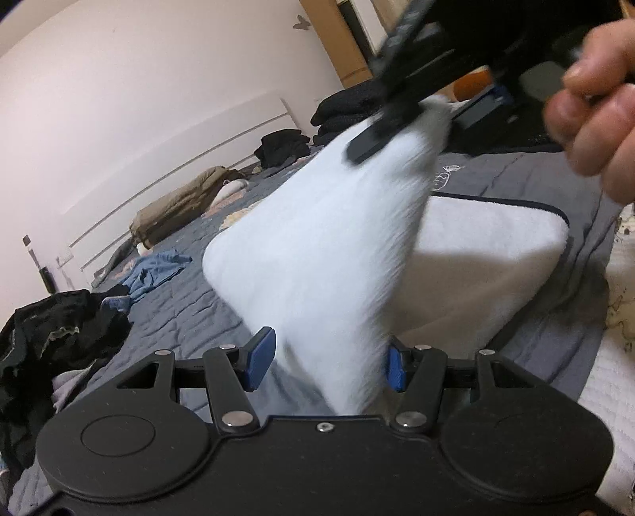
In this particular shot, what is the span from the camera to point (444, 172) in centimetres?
49.2

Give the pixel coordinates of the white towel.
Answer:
(318,246)

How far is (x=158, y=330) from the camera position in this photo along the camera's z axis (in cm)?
44.0

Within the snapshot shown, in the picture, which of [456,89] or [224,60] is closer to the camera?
[456,89]

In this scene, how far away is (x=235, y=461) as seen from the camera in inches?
1.83

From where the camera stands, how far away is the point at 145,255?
124.8cm

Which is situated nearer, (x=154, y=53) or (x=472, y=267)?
(x=472, y=267)

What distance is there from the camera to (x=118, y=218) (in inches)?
58.03

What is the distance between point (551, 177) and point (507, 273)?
24.8 centimetres

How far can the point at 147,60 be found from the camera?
1.363m

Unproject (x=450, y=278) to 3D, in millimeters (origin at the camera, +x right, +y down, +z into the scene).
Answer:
(101, 13, 224)

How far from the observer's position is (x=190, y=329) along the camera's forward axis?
402mm

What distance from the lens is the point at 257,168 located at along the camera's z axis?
5.904 ft

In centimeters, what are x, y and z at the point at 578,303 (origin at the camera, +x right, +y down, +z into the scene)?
(19.1, 3.2, 16.2)

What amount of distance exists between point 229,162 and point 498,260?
181.1cm

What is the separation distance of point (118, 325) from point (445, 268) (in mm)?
578

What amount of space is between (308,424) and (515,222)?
10.82 inches

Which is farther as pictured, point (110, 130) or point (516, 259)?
point (110, 130)
